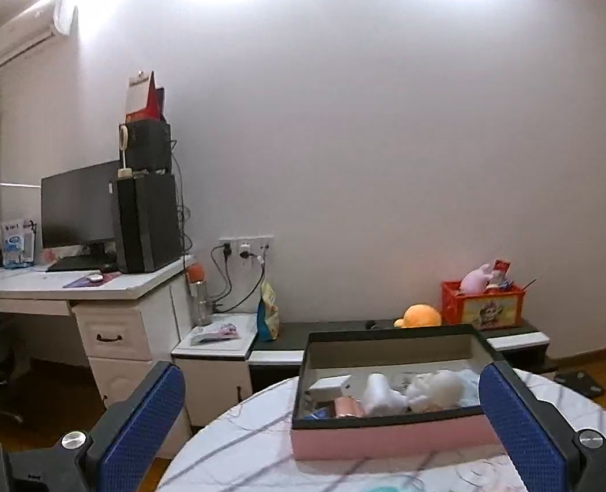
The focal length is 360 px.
Measure the straight-line distance from the spot at (508,317) to the spot at (286,373). Measure in m. -> 0.92 m
From the camera's point of view, how much farther is the spot at (214,260) than the spot at (508,317) in m? -> 0.27 m
So how far is the spot at (484,475) from the spot at (214,260) in m? -> 1.40 m
